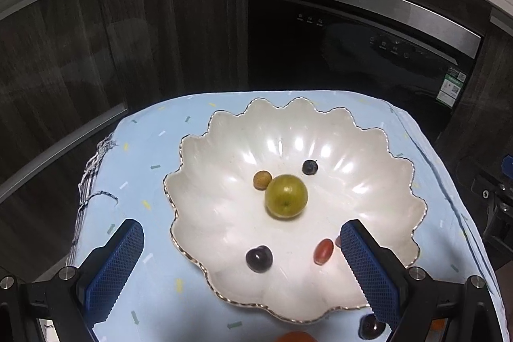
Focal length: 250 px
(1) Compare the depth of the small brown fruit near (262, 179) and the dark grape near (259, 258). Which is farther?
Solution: The small brown fruit.
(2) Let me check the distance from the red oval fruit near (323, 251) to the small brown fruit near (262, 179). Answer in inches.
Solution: 4.4 in.
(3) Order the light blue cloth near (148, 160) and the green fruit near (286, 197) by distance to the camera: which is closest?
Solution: The green fruit.
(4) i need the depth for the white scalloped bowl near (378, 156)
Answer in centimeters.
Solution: 28.8 cm.
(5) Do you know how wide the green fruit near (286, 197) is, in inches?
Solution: 1.9 in.
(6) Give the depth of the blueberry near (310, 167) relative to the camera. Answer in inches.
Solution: 12.5 in.
